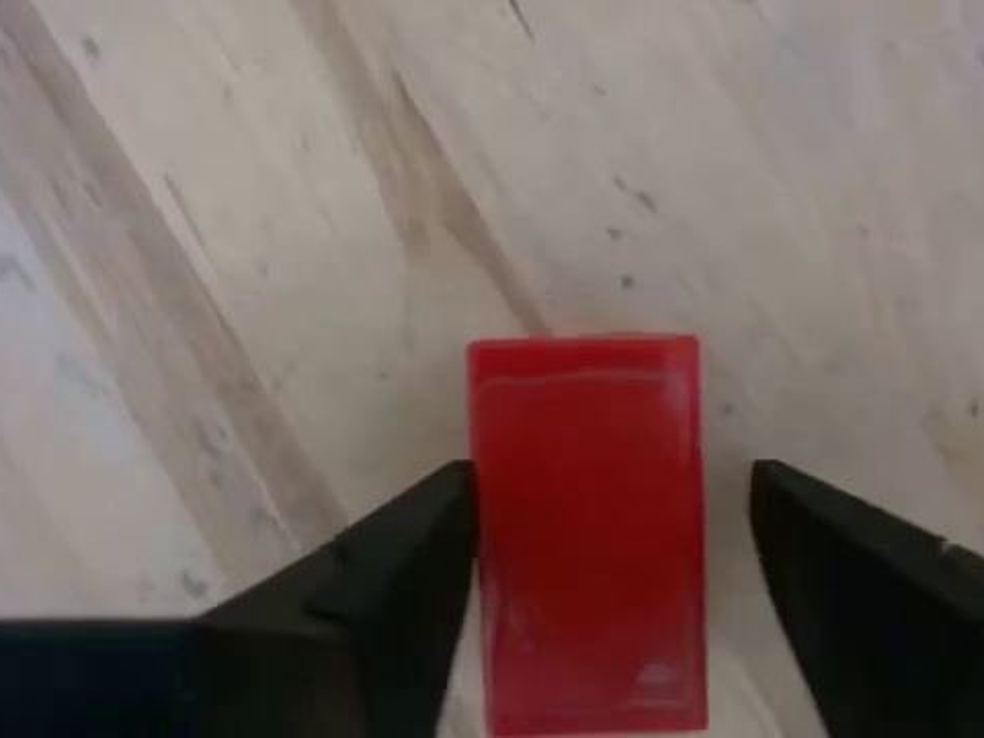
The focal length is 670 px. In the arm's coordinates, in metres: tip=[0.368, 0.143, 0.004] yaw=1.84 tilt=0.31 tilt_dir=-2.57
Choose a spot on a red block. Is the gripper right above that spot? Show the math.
Red block: at (587, 536)
Where the gripper would land: (612, 486)
Gap right in the image ≈ -0.004 m
Gap up in the image ≈ -0.005 m
Image right, in the arm's axes = (cos(yaw), sin(yaw)) = (cos(1.84), sin(1.84)) = (-0.266, 0.964)
Image up, in the arm's axes = (-sin(yaw), cos(yaw)) = (-0.964, -0.266)
Move = gap right · image right + gap up · image up = -0.004 · (-0.266, 0.964) + (-0.005) · (-0.964, -0.266) = (0.006, -0.003) m
New position = tip + move = (0.368, 0.143) + (0.006, -0.003) = (0.374, 0.140) m
Length of the move = √(0.006² + (-0.003)²) = 0.007 m
Lined up (within 0.02 m)? 0.007 < 0.02, so yes
